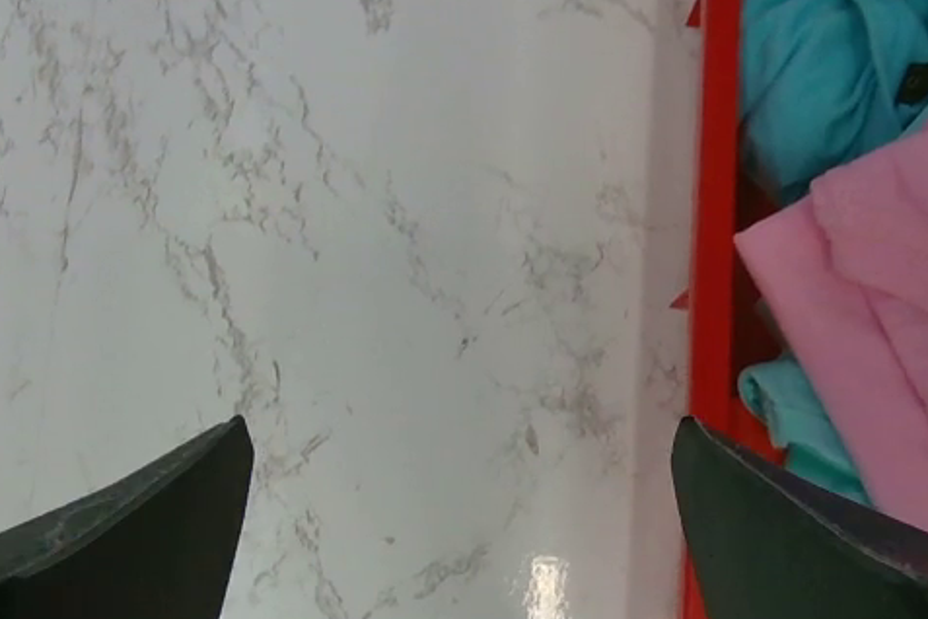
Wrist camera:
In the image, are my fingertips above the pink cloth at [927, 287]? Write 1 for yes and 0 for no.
0

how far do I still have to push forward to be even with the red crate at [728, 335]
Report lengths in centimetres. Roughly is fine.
10 cm

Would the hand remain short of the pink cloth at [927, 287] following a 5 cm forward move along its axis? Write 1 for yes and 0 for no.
1

